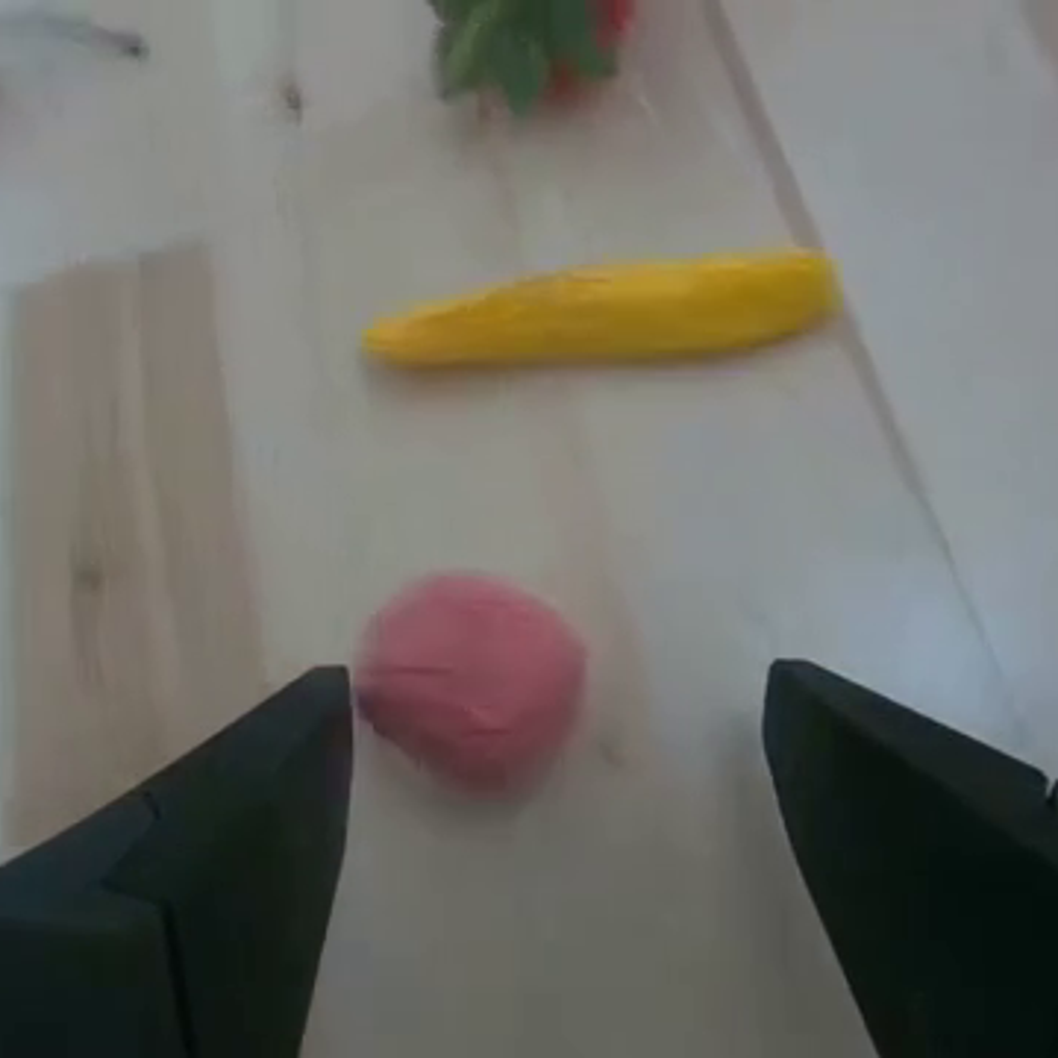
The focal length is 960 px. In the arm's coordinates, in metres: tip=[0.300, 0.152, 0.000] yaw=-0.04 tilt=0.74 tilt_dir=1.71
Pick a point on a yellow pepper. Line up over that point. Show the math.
Yellow pepper: pixel (706, 307)
Spot straight below the gripper: (564, 698)
Offset right in the image ≈ 0.021 m
Offset up in the image ≈ 0.057 m
Image right, in the arm's axes = (cos(yaw), sin(yaw)) = (cos(-0.04), sin(-0.04)) = (0.999, -0.040)
Image up, in the arm's axes = (-sin(yaw), cos(yaw)) = (0.040, 0.999)
Move = offset right × image right + offset up × image up = 0.021 × (0.999, -0.040) + 0.057 × (0.040, 0.999) = (0.023, 0.056) m
New position = tip + move = (0.300, 0.152) + (0.023, 0.056) = (0.323, 0.208) m
Length of the move = √(0.023² + 0.056²) = 0.061 m
Already lined up (within 0.02 m)? 0.061 ≥ 0.02, so no
